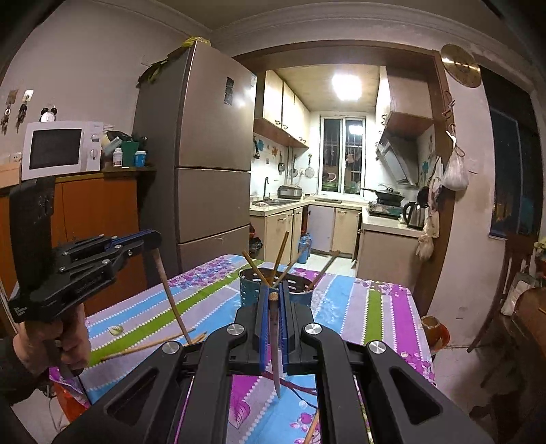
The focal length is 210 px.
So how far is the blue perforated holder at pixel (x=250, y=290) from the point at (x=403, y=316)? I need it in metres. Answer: about 0.42 metres
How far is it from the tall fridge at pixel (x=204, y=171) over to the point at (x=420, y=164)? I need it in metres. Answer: about 1.89 metres
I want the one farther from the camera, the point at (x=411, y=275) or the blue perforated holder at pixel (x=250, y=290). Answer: the point at (x=411, y=275)
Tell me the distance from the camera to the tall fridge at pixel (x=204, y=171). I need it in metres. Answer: about 0.95 metres
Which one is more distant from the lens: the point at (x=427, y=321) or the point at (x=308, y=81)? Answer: the point at (x=308, y=81)
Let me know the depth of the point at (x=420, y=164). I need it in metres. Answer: about 1.57 metres
